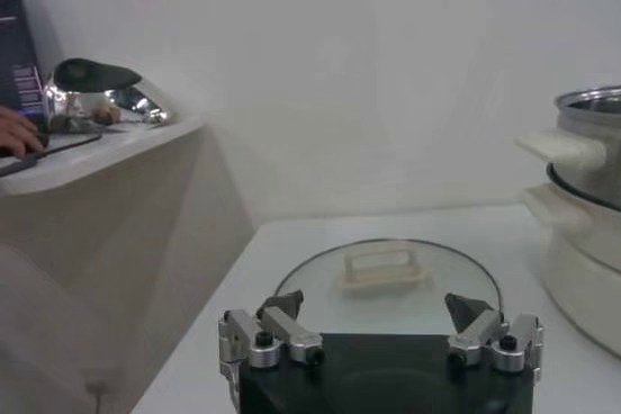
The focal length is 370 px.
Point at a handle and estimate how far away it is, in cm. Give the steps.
Location: (564, 149)
Endpoints: (524, 137), (604, 161)
Size in the image = √((604 - 524)² + (161 - 137)²) = 84 px
Physical size ≈ 7.2 cm
Depth = focal length × physical size / size in the image = 370 × 7.2 / 84 = 31.7 cm
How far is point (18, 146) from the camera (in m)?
0.445
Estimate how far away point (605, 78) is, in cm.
58.5
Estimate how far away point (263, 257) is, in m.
0.577
